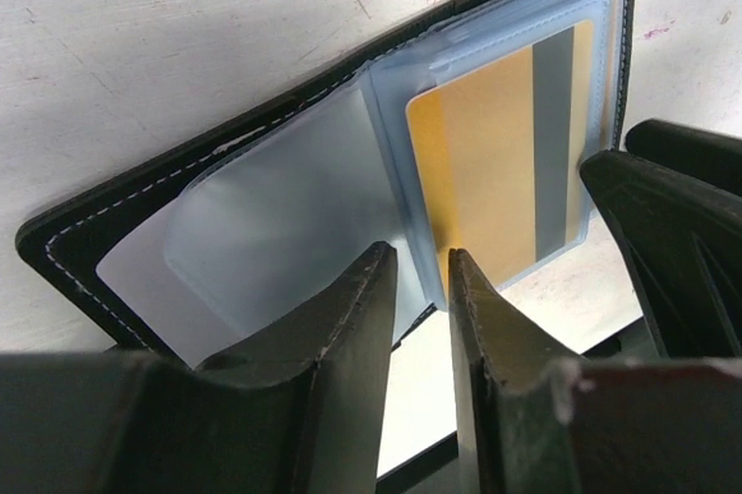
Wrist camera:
[request] To grab the gold credit card, do I steer left or right?
[reply] Right
[request] How far would my fingertips travel in a straight line to get to the small black stitched-leather card holder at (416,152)?
[reply] About 3.2 centimetres
[request] If we only count the gripper's forward direction, how far is the gold credit card from the fingertips?
[reply] About 2.3 centimetres
